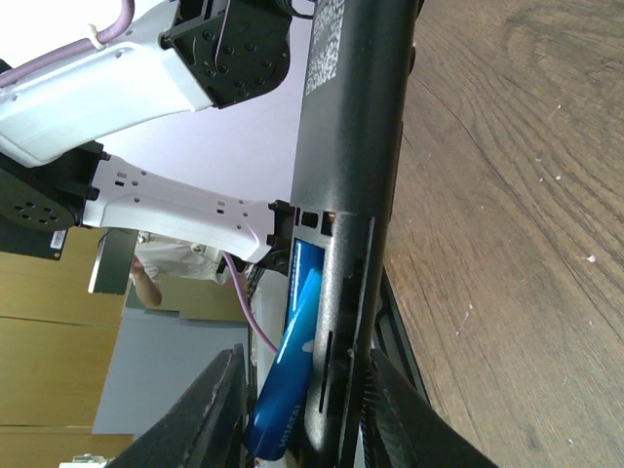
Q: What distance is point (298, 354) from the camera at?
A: Roughly 8.0 centimeters
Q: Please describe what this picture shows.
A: A black gripper is positioned around a blue battery at the open compartment of a black handheld device, with a wood-grain surface on one side and white robotic arm segments on the other.
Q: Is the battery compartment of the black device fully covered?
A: No, the compartment is open.
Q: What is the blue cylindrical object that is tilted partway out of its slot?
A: It appears to be a blue cylindrical battery.
